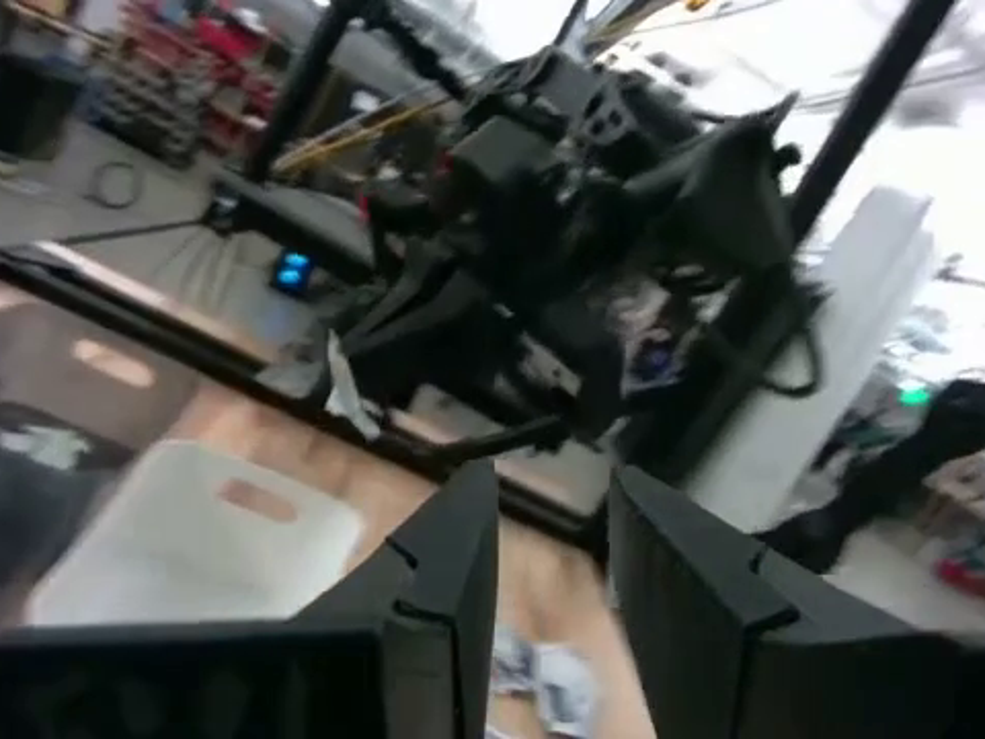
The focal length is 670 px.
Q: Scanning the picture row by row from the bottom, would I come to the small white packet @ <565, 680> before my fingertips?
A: yes
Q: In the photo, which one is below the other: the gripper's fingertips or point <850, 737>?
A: point <850, 737>
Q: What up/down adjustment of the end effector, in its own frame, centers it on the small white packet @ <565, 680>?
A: 32.4 cm down
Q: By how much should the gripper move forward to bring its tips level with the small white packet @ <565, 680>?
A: roughly 28.8 cm
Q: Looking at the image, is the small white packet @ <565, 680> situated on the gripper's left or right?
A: right
